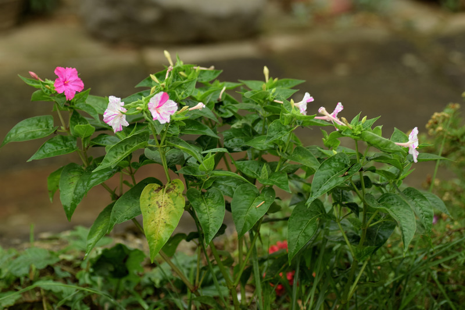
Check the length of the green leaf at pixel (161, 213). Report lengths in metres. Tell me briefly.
From one end to the other, the green leaf at pixel (161, 213) is roughly 0.072 metres.

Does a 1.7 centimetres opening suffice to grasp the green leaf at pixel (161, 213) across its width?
No

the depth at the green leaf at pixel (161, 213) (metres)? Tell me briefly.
The depth of the green leaf at pixel (161, 213) is 0.681 metres.

